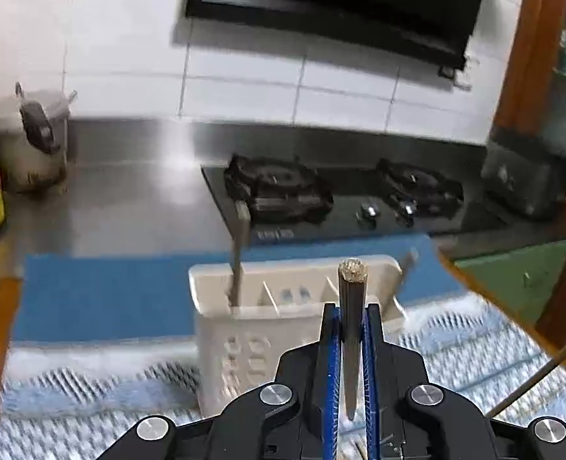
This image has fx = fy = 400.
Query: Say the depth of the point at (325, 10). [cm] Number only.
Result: 95.2
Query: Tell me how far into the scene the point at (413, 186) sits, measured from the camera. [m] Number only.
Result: 1.040
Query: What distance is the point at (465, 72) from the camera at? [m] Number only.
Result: 1.243
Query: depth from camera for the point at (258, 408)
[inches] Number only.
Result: 2.9
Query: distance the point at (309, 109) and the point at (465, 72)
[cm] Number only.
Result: 61.5
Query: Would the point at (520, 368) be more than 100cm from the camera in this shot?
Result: nope
